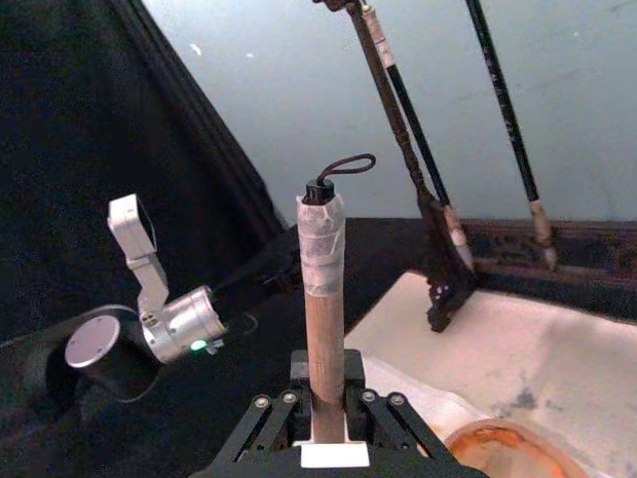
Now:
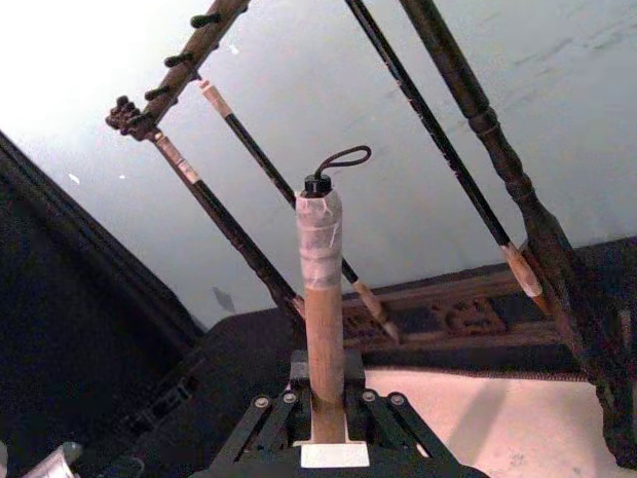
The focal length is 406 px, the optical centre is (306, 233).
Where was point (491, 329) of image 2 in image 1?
out of view
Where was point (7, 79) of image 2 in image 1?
out of view
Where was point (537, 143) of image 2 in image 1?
out of view
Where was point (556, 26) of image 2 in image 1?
out of view
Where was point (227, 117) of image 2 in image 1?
out of view
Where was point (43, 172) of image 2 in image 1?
[165, 36]
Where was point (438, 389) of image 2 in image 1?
[569, 324]
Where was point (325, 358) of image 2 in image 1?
moved
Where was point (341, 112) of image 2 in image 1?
[538, 21]
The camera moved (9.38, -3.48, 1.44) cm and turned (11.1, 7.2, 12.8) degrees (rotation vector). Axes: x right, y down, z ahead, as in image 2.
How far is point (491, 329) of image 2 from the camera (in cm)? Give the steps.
Same point in image 1: out of view, so can't triangulate
Estimated depth ≈ 28.5 cm
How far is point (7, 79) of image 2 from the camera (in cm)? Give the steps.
Same point in image 1: out of view, so can't triangulate
Estimated depth ≈ 77.2 cm
